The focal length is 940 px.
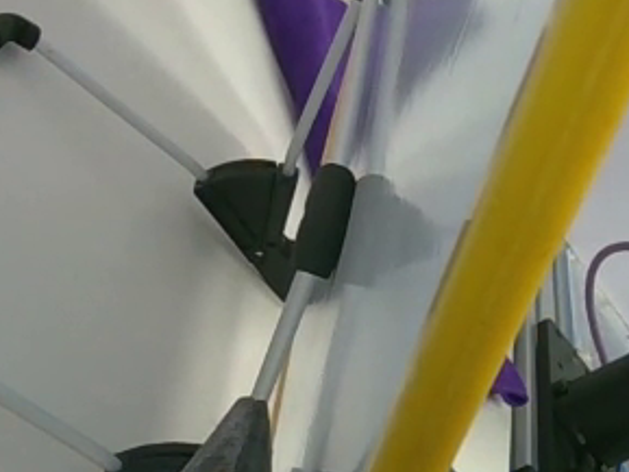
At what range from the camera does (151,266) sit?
353 mm

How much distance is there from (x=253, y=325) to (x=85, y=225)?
8.6 cm

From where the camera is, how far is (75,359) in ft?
0.97

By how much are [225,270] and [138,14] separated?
0.453ft

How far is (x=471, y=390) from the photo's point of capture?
0.249ft

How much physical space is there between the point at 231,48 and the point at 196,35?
1.12 inches

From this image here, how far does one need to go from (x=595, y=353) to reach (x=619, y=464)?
17.2cm

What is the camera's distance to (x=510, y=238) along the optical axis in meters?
0.07

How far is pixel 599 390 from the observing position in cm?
59.1

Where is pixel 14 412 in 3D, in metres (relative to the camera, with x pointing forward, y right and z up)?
(0.264, -0.085, -0.050)

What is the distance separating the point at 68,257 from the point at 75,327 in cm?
2.8

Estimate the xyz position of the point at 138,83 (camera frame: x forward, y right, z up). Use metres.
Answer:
(0.415, -0.077, 0.066)

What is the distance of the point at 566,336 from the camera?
0.72m

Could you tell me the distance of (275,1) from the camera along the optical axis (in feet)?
1.84

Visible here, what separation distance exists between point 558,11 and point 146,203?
320 millimetres

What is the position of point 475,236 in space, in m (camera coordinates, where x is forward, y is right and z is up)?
(0.070, 0.012, 0.000)

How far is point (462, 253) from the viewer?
0.07 metres

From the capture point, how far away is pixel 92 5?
1.373 ft
